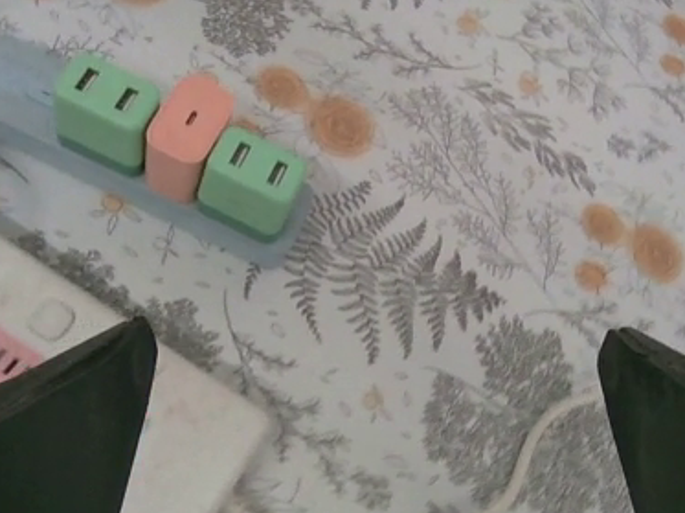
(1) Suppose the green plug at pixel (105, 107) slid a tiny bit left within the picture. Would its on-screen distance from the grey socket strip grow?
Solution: no
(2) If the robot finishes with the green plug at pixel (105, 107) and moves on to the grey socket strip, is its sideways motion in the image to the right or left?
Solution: left
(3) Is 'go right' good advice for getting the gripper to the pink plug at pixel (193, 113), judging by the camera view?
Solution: no
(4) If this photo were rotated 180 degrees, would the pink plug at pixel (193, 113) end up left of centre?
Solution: no
